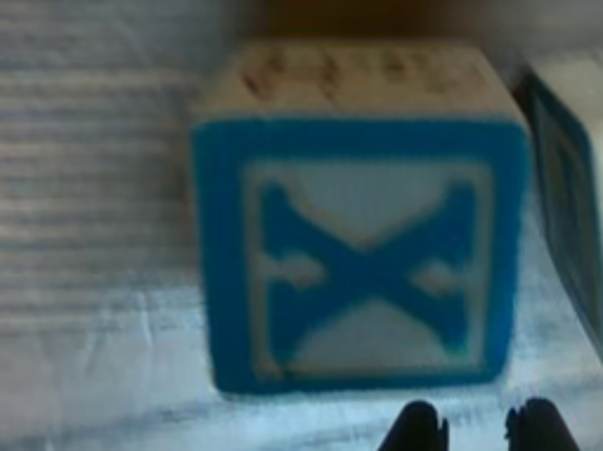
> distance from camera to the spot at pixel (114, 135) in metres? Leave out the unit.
0.101
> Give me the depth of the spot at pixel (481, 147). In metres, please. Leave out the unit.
0.066
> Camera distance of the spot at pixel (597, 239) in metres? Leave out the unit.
0.070
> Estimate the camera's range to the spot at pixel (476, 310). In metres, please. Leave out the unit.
0.072
